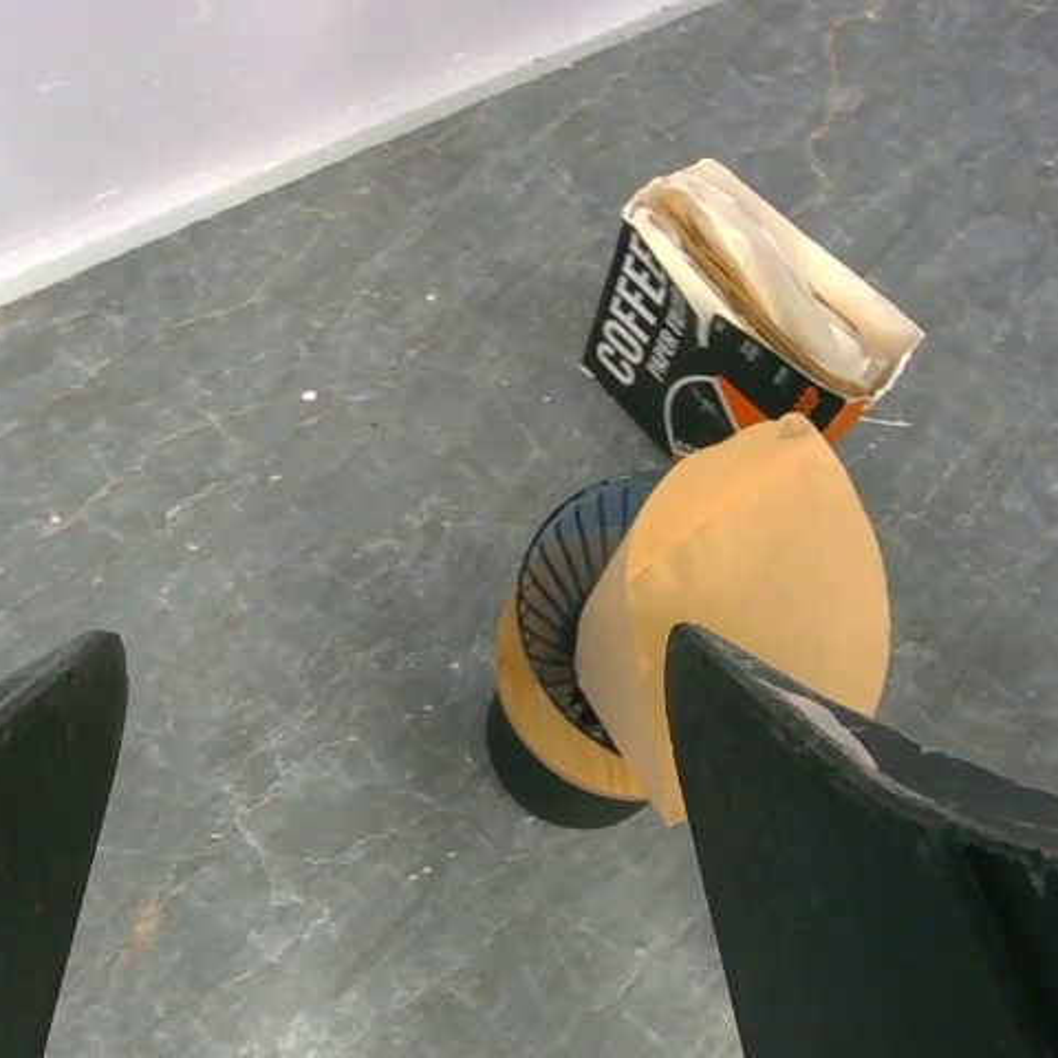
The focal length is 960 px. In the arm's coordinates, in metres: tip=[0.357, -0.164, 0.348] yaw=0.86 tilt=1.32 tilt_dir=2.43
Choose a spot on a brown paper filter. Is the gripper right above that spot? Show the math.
Brown paper filter: pixel (748, 560)
Where the gripper would land: (418, 870)
Offset right in the picture ≈ 0.093 m
Offset up in the picture ≈ 0.053 m
Picture right, in the arm's axes = (cos(yaw), sin(yaw)) = (cos(0.86), sin(0.86)) = (0.652, 0.758)
Picture up, in the arm's axes = (-sin(yaw), cos(yaw)) = (-0.758, 0.652)
Move = offset right × picture right + offset up × picture up = 0.093 × (0.652, 0.758) + 0.053 × (-0.758, 0.652) = (0.020, 0.105) m
New position = tip + move = (0.357, -0.164) + (0.020, 0.105) = (0.377, -0.059) m
Length of the move = √(0.020² + 0.105²) = 0.107 m
Lined up (within 0.02 m)? 0.107 ≥ 0.02, so no
